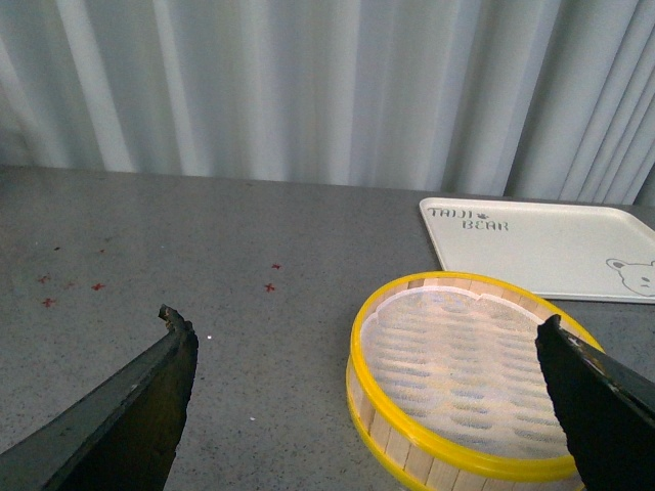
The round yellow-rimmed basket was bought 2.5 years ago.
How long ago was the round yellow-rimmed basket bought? 2.5 years ago
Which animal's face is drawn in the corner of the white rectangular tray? Bear
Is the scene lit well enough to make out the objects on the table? Yes, the light is soft and even enough to see the objects clearly.
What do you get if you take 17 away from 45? Taking 17 away from 45 leaves 28.
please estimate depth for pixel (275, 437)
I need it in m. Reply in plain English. The estimated depth of pixel (275, 437) from the camera is 0.330m.
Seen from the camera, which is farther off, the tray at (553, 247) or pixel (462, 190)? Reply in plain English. Comparing the tray at (553, 247) with pixel (462, 190), the object at greater depth is pixel (462, 190).
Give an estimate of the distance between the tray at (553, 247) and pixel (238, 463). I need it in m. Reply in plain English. The direct distance between the tray at (553, 247) and pixel (238, 463) works out to 0.539m.
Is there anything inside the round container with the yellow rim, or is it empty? It's empty
